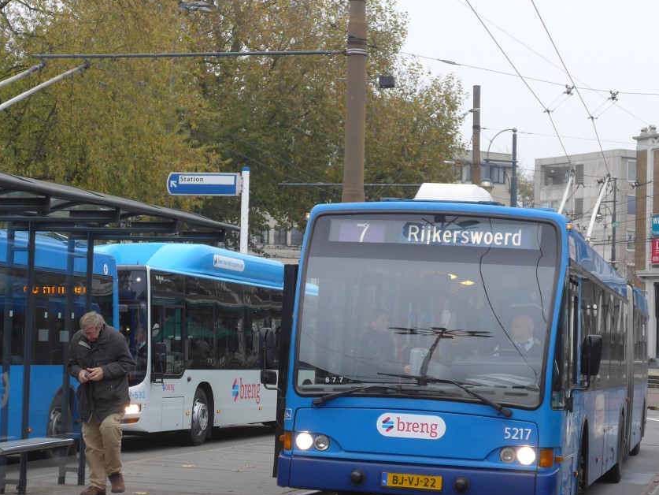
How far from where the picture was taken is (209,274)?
20.8 metres

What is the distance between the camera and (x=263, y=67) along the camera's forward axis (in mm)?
43656

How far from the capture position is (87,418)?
39.8 feet

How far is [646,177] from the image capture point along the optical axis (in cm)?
5910

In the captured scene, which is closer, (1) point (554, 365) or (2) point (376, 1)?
(1) point (554, 365)

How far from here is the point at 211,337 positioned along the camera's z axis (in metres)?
20.6

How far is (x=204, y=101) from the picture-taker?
34.4 m

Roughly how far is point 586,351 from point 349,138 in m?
5.12

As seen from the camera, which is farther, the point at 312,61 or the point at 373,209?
the point at 312,61

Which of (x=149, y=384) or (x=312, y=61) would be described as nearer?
(x=149, y=384)

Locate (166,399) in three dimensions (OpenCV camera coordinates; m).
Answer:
(-2.45, 2.28, 19.07)

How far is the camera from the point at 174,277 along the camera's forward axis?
19.7m

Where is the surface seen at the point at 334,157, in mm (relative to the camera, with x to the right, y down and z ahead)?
(168, -3189, 44854)

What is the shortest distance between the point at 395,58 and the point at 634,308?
2768 cm

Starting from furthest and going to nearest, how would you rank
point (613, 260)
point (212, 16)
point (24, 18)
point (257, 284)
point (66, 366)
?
point (613, 260) > point (212, 16) > point (24, 18) > point (257, 284) > point (66, 366)

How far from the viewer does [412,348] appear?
10.6 meters

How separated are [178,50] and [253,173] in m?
12.1

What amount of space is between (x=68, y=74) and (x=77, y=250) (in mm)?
6608

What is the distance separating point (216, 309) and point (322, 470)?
1046cm

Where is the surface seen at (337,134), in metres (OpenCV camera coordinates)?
(0.27, -3.91, 43.92)

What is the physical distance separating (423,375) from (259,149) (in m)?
33.7

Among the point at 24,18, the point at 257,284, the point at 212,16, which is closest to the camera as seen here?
the point at 257,284

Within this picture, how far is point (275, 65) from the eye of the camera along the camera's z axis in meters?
43.9
